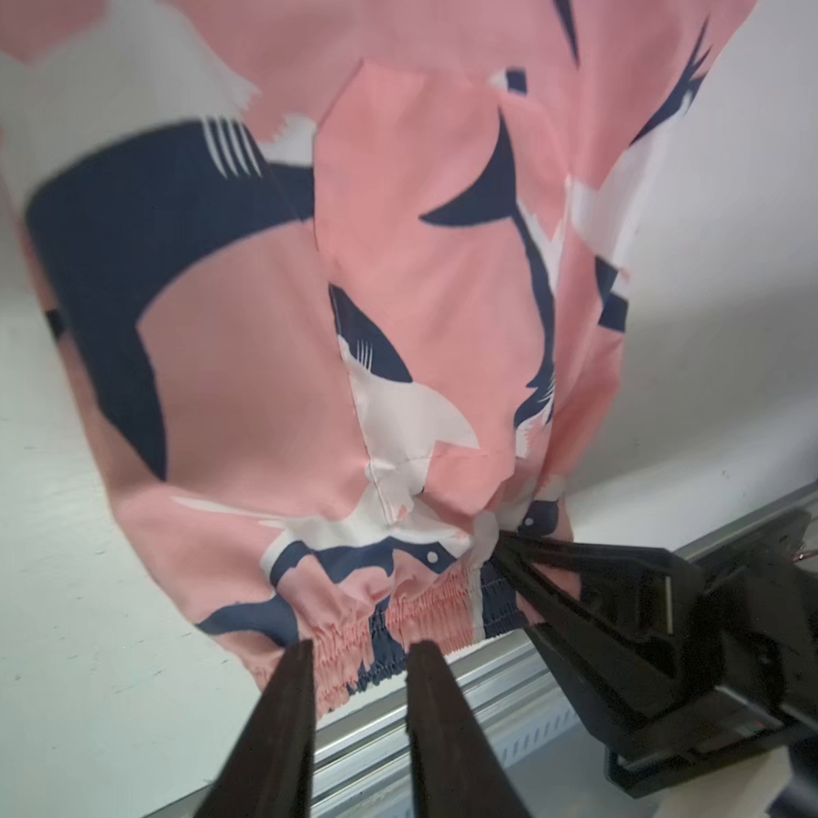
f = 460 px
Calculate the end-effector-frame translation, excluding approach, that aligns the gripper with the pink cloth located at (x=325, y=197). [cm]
1 cm to the left; 8 cm up
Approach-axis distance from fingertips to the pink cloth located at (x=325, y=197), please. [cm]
10 cm
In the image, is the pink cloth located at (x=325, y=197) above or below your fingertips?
above
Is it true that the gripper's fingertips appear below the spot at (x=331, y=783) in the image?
no
